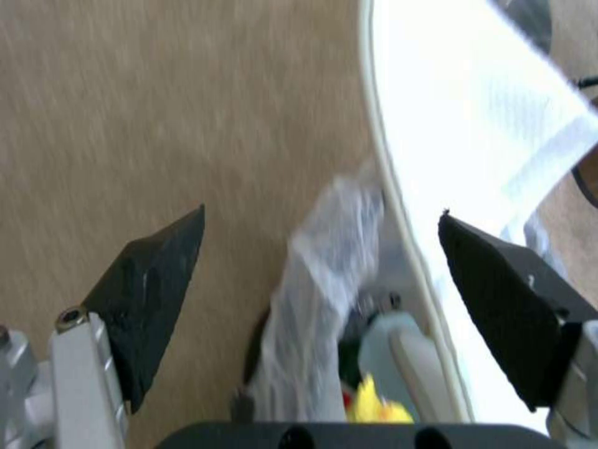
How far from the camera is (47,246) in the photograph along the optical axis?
32.7 centimetres

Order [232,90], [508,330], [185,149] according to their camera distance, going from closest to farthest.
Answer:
[508,330] < [185,149] < [232,90]

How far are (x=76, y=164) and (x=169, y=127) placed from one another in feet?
0.367

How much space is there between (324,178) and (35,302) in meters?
0.373

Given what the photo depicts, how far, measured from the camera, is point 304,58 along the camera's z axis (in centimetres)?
51.8

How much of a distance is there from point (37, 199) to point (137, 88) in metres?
0.154

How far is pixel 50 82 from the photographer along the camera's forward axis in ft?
1.216

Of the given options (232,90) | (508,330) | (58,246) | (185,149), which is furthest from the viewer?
(232,90)

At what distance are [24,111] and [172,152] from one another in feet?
0.534

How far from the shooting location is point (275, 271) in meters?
0.416

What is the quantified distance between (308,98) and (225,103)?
13.7 cm

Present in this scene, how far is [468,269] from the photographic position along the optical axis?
0.109 meters

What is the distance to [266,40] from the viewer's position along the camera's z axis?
49.9 centimetres

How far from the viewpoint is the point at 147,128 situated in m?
0.398

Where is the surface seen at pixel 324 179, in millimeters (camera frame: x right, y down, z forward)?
(43, -54, 479)

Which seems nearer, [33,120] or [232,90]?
[33,120]

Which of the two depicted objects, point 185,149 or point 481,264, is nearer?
point 481,264

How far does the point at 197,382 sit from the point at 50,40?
0.367 metres

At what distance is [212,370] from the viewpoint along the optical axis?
0.359 meters

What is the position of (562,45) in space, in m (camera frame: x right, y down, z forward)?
(0.745, -0.376, 0.845)

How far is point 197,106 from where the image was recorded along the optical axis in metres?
0.430

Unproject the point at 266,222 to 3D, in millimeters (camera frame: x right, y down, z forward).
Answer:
(-42, -2, 426)

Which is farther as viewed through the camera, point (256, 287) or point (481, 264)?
point (256, 287)
